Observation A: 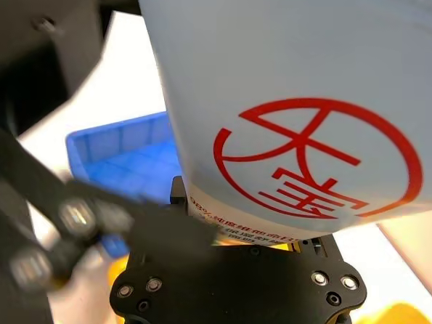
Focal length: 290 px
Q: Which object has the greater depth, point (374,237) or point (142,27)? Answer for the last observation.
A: Point (142,27) is further away.
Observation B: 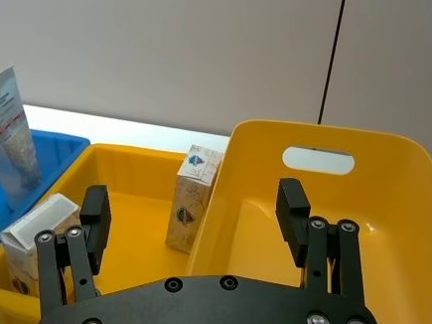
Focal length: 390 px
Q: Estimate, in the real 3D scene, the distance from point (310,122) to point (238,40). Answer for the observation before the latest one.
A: Close to 0.9 inches.
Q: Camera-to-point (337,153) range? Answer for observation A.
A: It's about 2.7 inches away.
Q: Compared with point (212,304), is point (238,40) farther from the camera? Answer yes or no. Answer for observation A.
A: No.
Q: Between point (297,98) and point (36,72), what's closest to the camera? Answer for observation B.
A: It looks like point (297,98) is nearer.
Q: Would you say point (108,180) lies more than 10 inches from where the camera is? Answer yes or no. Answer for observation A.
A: Yes.
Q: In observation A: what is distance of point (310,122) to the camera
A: Depth: 2.5 inches.
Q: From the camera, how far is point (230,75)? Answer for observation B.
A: It's roughly 23.7 inches from the lens.
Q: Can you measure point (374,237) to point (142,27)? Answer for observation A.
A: Roughly 24.9 inches in a straight line.
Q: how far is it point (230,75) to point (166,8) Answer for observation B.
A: Roughly 5.5 inches in a straight line.
